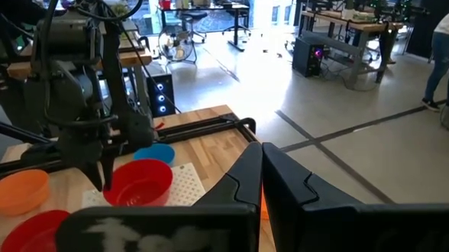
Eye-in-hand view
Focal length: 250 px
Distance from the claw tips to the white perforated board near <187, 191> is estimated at 42.0 centimetres.
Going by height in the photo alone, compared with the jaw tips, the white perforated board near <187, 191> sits lower.
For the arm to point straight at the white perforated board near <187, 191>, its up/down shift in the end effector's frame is 25.9 centimetres down.
